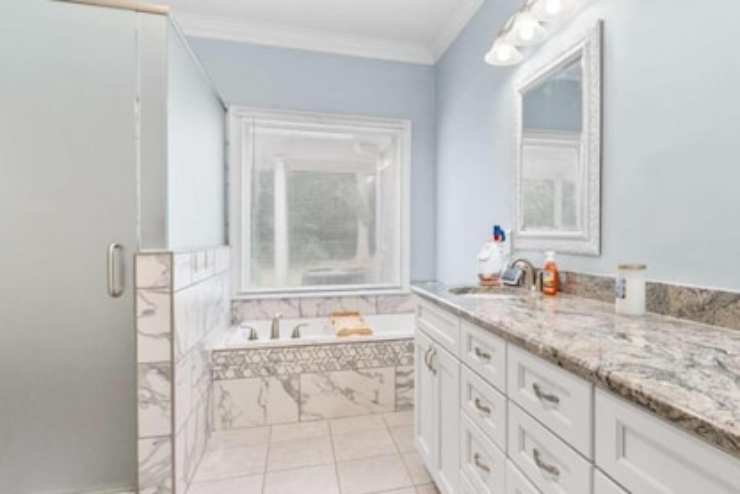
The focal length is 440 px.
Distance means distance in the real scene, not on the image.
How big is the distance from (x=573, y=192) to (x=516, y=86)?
2.31 feet

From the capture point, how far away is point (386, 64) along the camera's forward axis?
3.41 m

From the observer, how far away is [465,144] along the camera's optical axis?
280cm

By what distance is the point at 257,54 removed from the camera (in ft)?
10.8

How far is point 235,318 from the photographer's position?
3.38 meters

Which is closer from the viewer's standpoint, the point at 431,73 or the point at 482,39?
the point at 482,39

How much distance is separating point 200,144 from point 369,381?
5.43 ft

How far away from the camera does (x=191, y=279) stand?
7.21 ft

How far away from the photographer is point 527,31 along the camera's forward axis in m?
1.76

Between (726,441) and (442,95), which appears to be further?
(442,95)

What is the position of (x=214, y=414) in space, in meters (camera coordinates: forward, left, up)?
(2.66, 0.82, -0.91)

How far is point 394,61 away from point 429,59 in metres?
0.29

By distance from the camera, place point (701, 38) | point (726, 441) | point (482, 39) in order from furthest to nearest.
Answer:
point (482, 39) > point (701, 38) > point (726, 441)

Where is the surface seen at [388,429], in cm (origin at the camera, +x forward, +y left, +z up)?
(251, -13, -100)

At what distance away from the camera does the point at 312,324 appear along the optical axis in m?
3.40

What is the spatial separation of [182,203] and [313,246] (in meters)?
1.40

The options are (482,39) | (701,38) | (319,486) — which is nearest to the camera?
(701,38)

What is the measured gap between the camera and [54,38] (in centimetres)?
185

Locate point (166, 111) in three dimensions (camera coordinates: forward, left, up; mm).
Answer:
(1934, 800, 562)

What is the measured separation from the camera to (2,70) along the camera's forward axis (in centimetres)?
184

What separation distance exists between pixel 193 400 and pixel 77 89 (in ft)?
4.51

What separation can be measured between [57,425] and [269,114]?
2.21 meters

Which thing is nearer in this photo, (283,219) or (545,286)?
(545,286)
